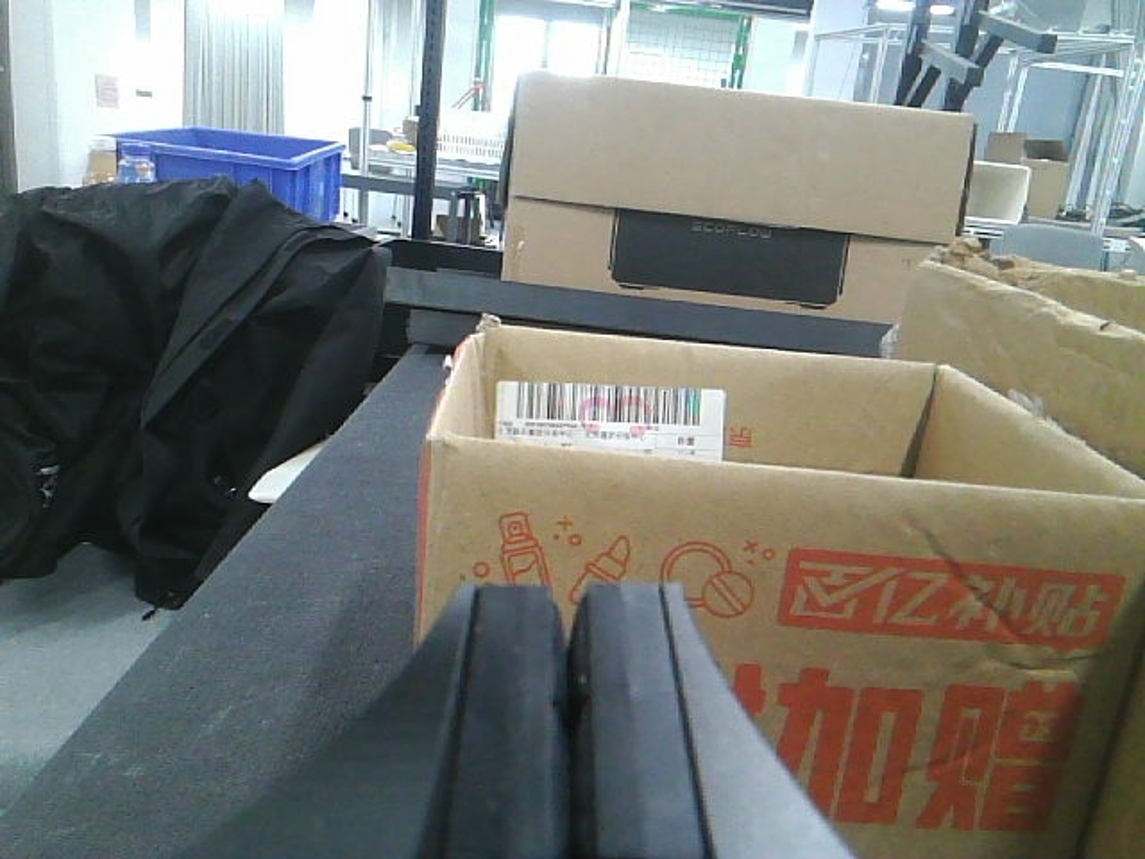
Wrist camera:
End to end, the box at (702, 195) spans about 47.1 cm.
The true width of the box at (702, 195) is 21.1 cm.
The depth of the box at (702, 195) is 90.0 cm.
